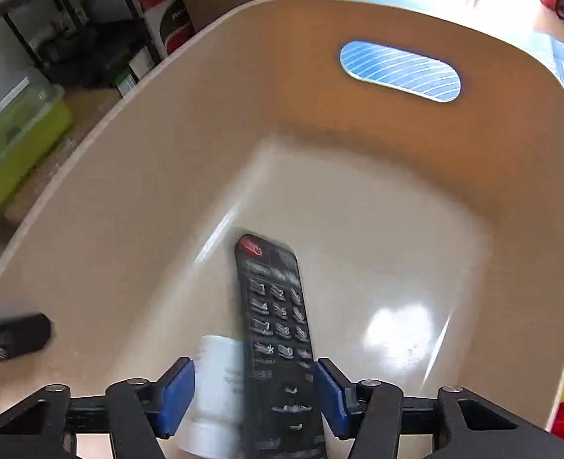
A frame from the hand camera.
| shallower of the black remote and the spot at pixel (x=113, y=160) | the spot at pixel (x=113, y=160) |
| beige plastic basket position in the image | (x=386, y=166) |
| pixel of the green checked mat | green checked mat not found |
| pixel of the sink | not found |
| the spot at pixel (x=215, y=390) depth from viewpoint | 18 centimetres |
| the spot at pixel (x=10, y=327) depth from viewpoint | 12 centimetres |
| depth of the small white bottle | 18 centimetres |
